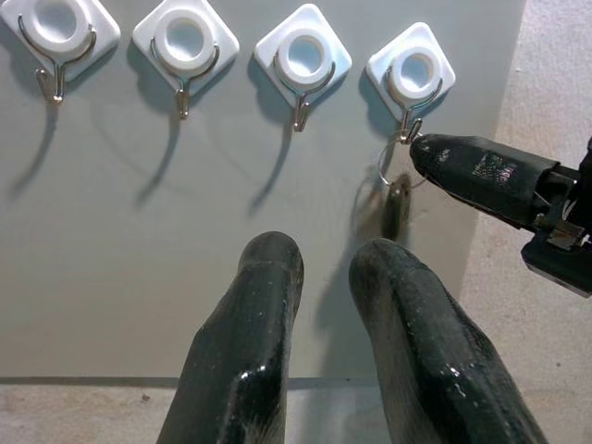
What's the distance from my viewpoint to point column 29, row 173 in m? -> 0.195
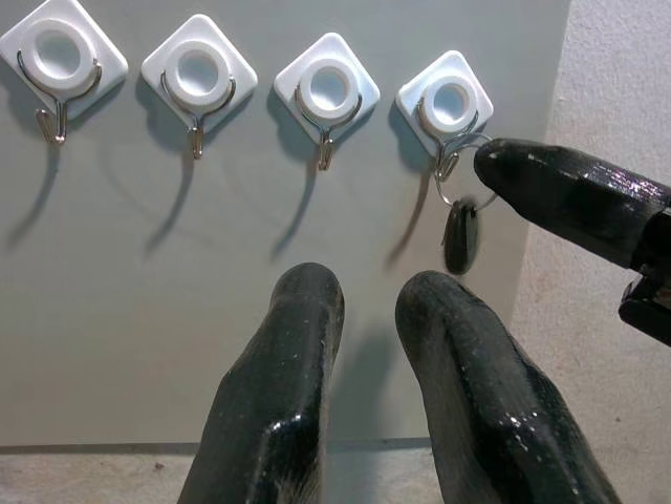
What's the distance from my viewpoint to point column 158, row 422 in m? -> 0.237
